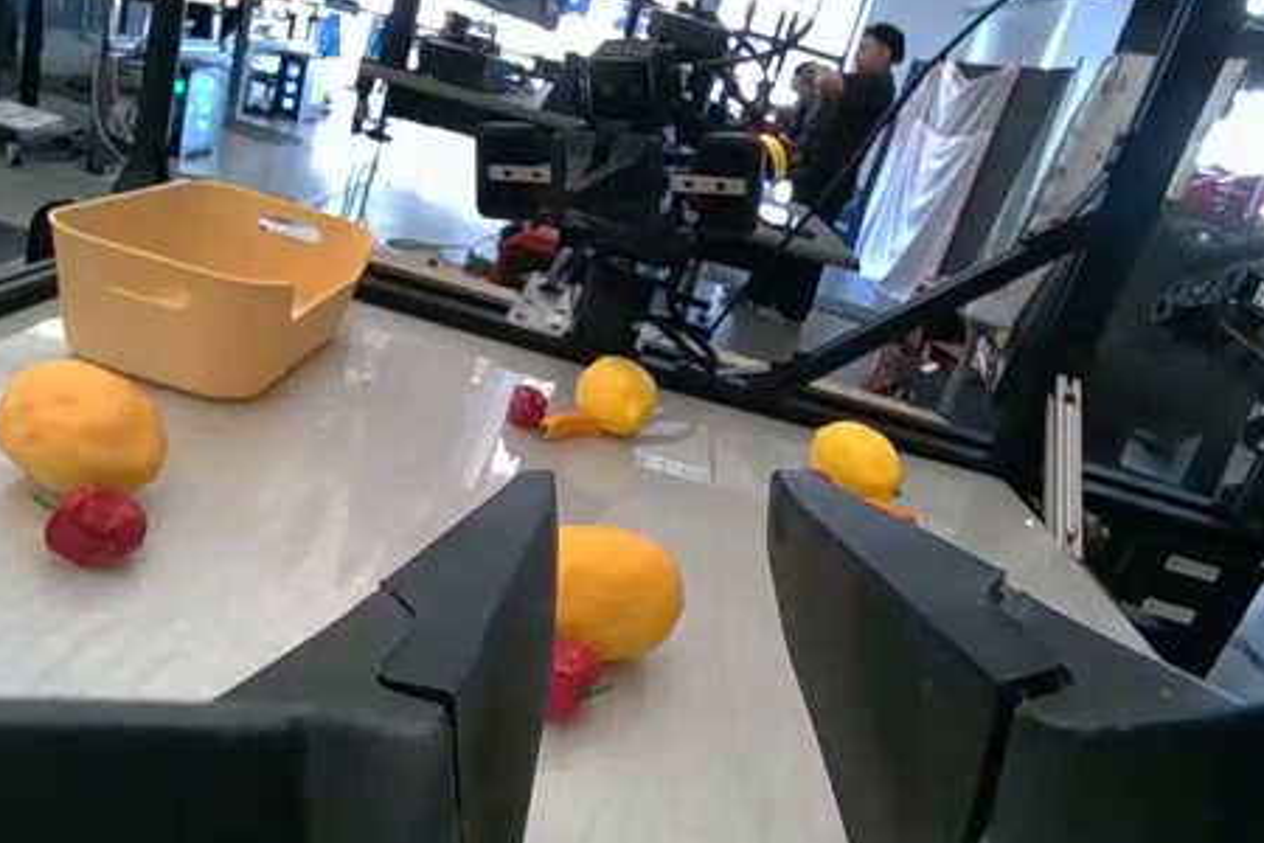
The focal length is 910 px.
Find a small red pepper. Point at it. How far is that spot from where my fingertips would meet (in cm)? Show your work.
Where the fingertips would meet: at (664, 528), depth ≈ 11.0 cm
Small red pepper: at (577, 678), depth ≈ 35.4 cm
Forward = object depth − fingertip depth = 35.4 − 11.0 = 24.4 cm
Right of the fingertips ≈ -1.1 cm
Down from the fingertips ≈ 10.1 cm
Distance = √(forward² + right² + down²) = √(24.4² + (-1.1)² + 10.1²) = 26.4 cm
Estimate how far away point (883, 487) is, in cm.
60.0
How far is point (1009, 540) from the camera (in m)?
0.64
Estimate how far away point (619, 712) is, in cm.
36.4
